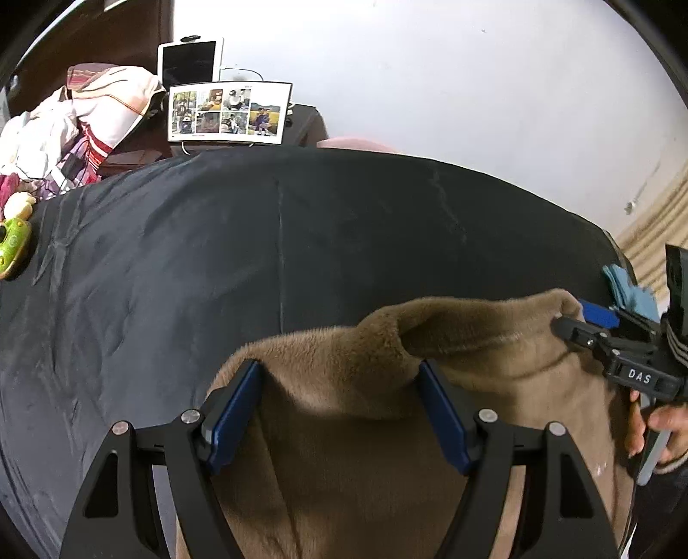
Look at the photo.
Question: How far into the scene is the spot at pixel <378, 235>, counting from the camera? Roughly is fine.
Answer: The camera is 18 cm from the spot at pixel <378, 235>.

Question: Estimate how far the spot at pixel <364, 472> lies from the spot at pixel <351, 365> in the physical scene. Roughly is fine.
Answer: Approximately 6 cm.

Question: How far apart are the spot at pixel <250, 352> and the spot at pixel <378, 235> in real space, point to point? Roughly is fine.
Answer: The distance is about 12 cm.

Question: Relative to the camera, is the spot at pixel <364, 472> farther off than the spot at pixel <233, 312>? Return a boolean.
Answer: False

